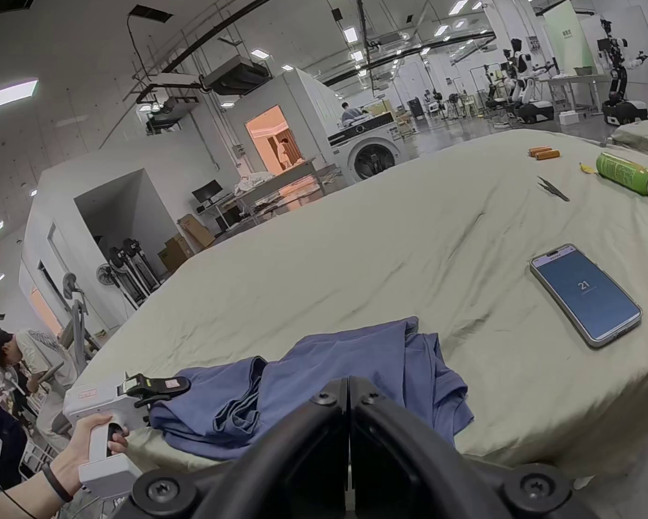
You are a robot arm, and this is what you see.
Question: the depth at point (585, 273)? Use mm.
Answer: 197 millimetres

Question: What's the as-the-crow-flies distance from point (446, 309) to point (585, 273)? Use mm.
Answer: 179 millimetres

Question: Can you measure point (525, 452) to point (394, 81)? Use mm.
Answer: 8889 millimetres

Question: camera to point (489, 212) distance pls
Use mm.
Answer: 426 millimetres

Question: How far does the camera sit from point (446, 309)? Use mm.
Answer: 294 millimetres

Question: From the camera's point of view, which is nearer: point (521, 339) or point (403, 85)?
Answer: point (521, 339)

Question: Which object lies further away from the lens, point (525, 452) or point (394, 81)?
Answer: point (394, 81)

